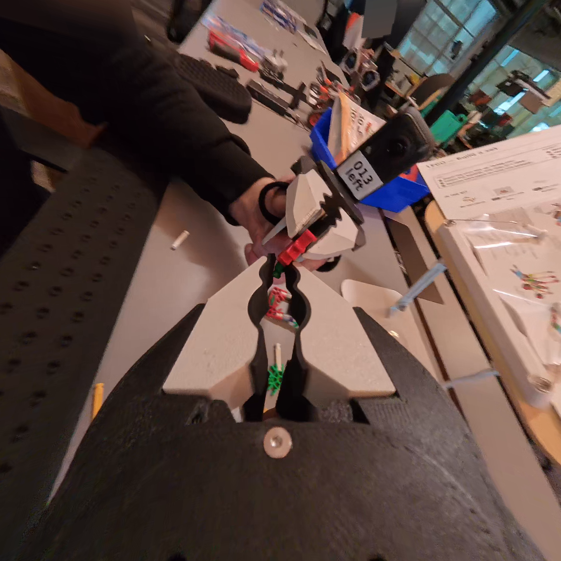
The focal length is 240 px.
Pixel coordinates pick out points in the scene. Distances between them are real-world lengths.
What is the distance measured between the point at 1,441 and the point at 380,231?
2.160 feet

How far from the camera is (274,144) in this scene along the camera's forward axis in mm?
577

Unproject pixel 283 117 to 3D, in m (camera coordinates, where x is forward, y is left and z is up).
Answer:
(0.683, -0.008, 0.473)

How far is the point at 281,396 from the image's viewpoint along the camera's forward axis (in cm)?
26.9

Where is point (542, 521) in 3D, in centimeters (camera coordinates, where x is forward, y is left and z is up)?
(34.7, -38.6, -35.6)

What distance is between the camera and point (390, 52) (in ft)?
6.617

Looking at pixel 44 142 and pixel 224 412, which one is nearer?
pixel 224 412

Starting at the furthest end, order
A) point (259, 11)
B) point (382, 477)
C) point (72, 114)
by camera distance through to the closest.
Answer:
point (259, 11), point (72, 114), point (382, 477)

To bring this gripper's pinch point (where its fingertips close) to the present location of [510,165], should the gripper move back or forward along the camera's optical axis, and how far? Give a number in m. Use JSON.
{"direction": "forward", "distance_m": 0.186}

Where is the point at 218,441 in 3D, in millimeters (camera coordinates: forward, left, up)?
(49, 13, -34)

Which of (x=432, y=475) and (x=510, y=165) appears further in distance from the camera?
(x=510, y=165)

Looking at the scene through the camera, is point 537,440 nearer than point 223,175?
Yes

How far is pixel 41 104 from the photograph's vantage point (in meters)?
0.547

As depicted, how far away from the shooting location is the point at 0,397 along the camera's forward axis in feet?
0.541

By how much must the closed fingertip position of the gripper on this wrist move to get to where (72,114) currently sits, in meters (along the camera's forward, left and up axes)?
(0.415, 0.503, 0.385)

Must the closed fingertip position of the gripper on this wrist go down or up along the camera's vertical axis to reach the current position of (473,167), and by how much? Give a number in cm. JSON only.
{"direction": "up", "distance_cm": 15.7}

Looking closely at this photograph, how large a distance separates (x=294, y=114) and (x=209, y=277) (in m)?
0.655

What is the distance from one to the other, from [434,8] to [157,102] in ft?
25.359

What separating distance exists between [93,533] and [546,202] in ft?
1.460

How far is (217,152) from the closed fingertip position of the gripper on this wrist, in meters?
0.244

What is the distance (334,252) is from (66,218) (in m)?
0.283

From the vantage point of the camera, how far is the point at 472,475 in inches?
1.90

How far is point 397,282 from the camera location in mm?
507

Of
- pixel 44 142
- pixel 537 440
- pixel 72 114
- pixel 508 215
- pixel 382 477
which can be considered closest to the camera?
pixel 382 477

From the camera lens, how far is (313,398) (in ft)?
0.241

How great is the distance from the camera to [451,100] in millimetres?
870

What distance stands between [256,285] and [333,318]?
3.7 centimetres
